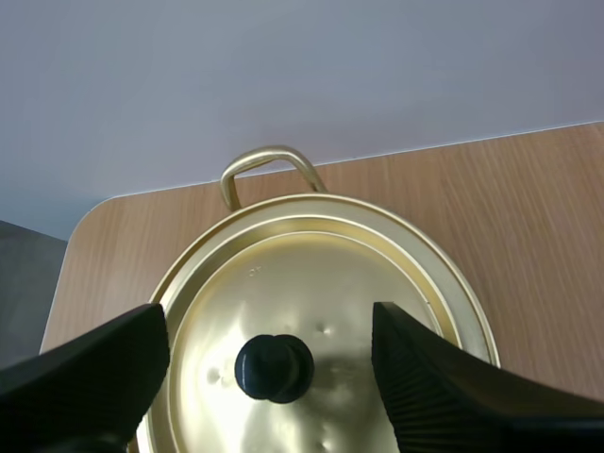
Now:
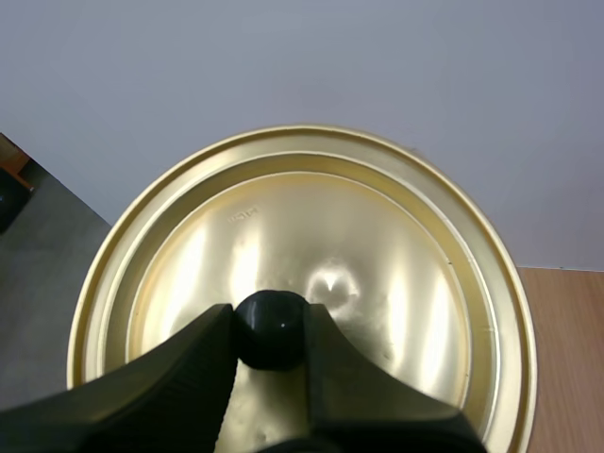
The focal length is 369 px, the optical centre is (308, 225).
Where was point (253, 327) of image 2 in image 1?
moved
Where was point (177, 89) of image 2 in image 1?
out of view
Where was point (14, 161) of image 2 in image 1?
out of view
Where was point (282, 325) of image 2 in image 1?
moved
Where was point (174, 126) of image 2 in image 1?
out of view
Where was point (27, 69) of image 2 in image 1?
out of view
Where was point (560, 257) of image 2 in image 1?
out of view
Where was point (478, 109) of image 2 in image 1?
out of view
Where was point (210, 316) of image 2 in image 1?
on the gripper
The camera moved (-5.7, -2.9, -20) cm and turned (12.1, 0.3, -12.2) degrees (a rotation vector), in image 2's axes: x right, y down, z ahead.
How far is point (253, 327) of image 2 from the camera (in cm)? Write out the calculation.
Same point in image 1: it moved, so can't triangulate
Estimated depth ≈ 11.7 cm
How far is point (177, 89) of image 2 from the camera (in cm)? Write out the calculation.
Same point in image 1: out of view, so can't triangulate
Estimated depth ≈ 29.9 cm
